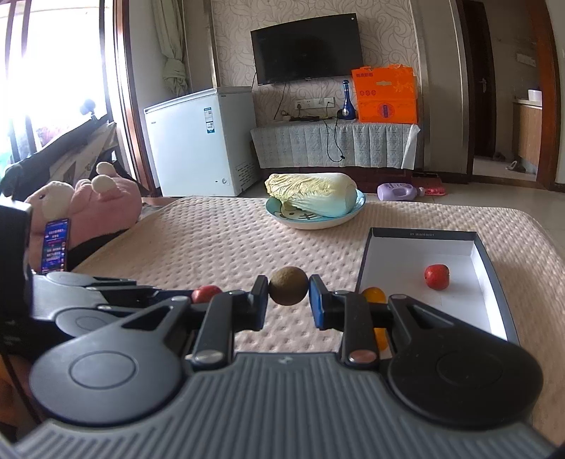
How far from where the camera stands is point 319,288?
0.369 ft

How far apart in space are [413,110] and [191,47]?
7.309 feet

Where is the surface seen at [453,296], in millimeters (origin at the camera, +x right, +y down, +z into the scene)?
(210, 101, 271)

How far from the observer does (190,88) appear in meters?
2.396

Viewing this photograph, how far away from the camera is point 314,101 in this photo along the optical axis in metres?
2.085

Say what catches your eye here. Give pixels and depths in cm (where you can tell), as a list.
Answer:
- lit phone (55, 249)
- orange (373, 295)
- brown kiwi (289, 290): 13.6 cm
- pink plush toy (85, 208): 48.6 cm
- red apple (437, 276): 27.9 cm
- box (492, 276): 24.0 cm

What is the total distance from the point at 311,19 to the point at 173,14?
4.900ft

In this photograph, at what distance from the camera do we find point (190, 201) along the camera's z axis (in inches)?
28.28

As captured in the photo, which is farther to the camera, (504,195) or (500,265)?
(504,195)

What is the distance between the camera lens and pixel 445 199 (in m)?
1.632

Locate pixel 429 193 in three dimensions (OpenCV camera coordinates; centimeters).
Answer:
(101.6, -16.7, 167.4)

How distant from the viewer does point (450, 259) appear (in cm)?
33.2

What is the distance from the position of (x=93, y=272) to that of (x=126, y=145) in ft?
7.339

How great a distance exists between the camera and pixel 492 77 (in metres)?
2.130

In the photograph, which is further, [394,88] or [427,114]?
[427,114]

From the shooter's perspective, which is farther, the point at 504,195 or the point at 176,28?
the point at 176,28

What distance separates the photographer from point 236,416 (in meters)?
0.037

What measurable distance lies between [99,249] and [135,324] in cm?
57.1
